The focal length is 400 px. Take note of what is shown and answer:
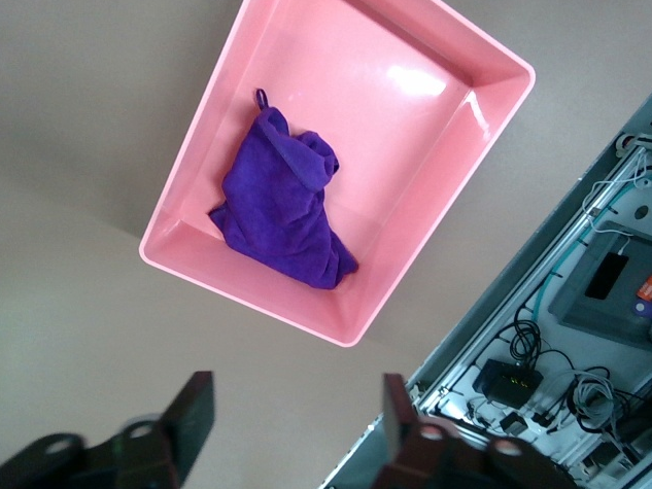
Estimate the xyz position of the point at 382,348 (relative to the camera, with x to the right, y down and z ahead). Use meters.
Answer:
(0.080, 0.148, 0.565)

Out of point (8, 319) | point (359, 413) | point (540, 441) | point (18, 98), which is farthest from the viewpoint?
point (540, 441)

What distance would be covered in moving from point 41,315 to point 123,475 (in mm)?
525

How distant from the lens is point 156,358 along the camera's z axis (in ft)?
1.783

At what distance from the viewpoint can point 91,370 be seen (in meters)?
0.543

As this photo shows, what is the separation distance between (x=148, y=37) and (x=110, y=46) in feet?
0.128

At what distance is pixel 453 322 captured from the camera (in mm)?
555

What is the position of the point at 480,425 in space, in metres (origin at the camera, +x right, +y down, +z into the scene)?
(0.617, 0.724, 1.575)

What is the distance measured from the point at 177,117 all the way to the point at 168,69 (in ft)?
0.157

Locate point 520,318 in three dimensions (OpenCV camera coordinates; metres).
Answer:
(0.682, 0.260, 1.385)

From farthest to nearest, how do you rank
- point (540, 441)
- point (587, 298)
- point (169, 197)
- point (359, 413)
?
point (540, 441) → point (587, 298) → point (359, 413) → point (169, 197)

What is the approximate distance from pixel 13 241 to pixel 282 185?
329mm

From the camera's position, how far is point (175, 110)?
423 mm

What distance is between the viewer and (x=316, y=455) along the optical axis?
0.639m

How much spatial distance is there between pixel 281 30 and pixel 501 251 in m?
0.373

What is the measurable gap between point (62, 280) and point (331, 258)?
13.09 inches

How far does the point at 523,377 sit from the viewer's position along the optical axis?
1.461 metres

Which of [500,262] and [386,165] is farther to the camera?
[500,262]

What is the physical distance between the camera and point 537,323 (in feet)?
4.582

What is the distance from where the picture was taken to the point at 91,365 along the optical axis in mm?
540

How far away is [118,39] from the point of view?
39.3 cm

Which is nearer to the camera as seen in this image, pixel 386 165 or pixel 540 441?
pixel 386 165

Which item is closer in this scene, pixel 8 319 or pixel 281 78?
pixel 281 78
